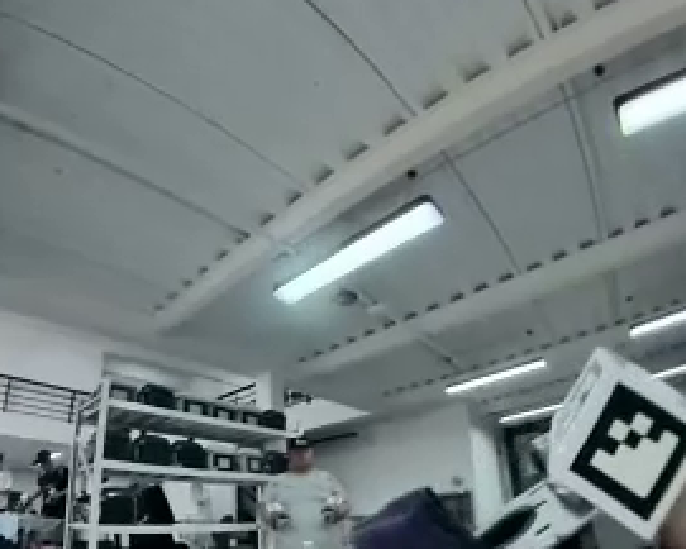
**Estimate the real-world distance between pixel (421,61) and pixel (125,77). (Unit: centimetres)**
135cm

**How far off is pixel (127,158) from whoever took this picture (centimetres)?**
193cm

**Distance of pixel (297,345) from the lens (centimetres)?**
420cm

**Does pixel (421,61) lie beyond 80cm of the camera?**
Yes

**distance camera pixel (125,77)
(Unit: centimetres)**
158cm

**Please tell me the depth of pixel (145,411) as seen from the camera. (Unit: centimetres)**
230cm

